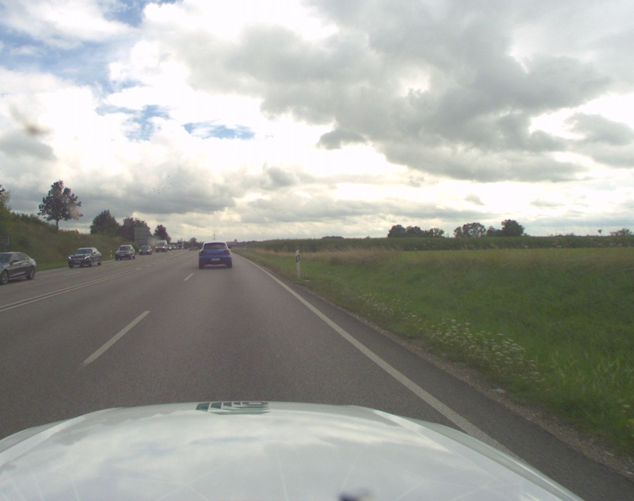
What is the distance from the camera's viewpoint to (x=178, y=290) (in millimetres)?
13036

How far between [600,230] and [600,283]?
1810 millimetres

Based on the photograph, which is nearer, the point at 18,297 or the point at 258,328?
the point at 258,328

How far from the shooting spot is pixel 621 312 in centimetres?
728

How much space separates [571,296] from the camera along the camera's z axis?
8174mm

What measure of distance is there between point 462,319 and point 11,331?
7.96 metres

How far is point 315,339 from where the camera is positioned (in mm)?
6612

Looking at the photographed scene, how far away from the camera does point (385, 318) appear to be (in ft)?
27.5

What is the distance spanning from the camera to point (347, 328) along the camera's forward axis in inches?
294

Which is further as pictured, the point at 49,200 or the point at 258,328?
the point at 49,200

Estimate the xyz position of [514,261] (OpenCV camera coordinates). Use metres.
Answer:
(4.04, 0.21, 10.58)

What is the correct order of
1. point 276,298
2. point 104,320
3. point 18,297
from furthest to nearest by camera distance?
point 18,297 → point 276,298 → point 104,320

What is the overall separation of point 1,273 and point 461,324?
61.0 feet

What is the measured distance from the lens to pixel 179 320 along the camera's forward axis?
26.4ft

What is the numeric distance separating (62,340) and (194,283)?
8996 millimetres

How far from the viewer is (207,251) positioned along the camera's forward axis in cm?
2350

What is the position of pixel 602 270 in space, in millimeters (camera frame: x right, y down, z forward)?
(4501, 303, 8416)

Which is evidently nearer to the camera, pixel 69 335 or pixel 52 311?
pixel 69 335

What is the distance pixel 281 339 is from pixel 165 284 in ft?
32.1

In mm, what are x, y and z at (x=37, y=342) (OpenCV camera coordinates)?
(-4361, 1437, 6185)

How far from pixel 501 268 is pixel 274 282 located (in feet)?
22.6

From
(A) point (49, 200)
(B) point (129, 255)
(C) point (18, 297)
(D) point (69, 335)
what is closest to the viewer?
(D) point (69, 335)

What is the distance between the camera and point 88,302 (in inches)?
418
